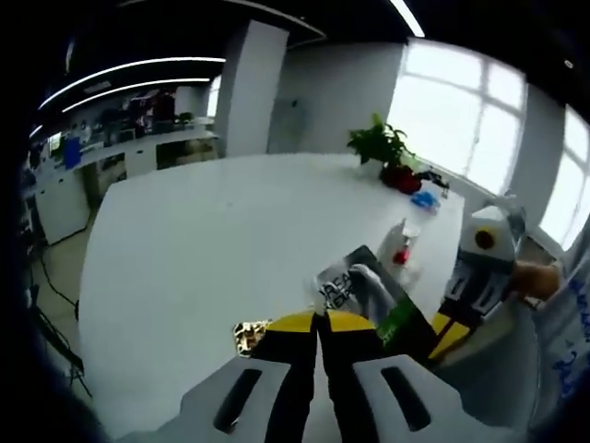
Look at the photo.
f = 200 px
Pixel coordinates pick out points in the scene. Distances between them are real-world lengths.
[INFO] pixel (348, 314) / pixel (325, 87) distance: 3.0 metres
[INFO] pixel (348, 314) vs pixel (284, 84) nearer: Pixel (348, 314)
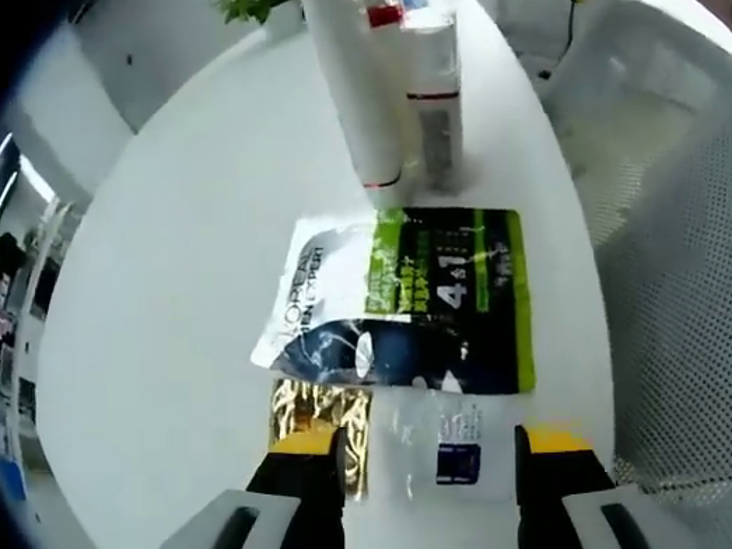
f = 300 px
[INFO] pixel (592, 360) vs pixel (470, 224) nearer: Pixel (592, 360)
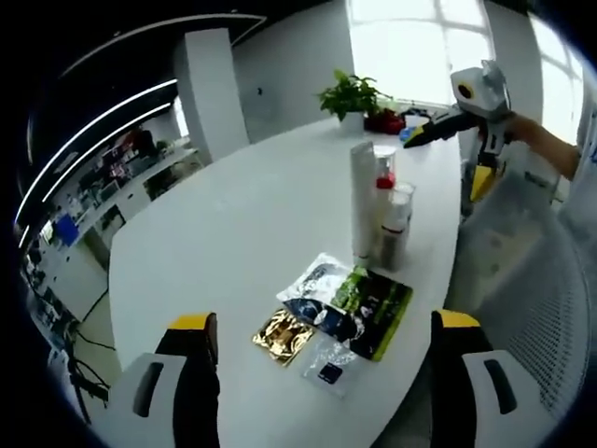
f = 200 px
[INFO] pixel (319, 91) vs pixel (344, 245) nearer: Pixel (344, 245)
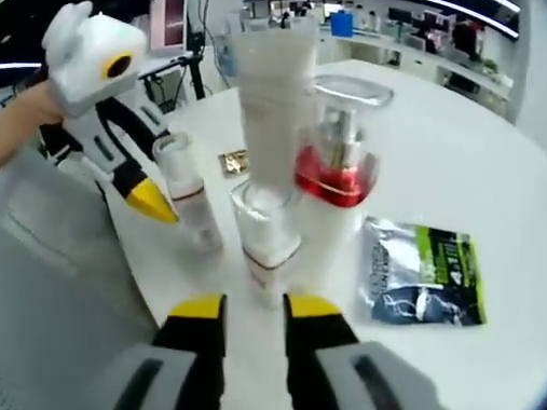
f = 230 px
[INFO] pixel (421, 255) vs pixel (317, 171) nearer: Pixel (317, 171)
